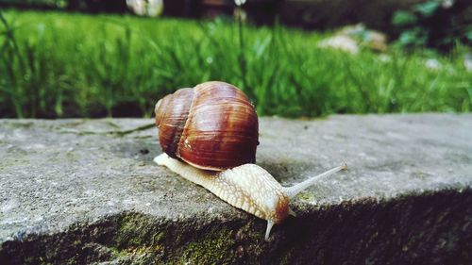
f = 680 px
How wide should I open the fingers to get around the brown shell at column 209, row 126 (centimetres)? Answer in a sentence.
For the brown shell at column 209, row 126, the width is 3.9 cm.
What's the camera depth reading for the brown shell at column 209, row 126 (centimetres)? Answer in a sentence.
The brown shell at column 209, row 126 is at a depth of 25.1 cm.
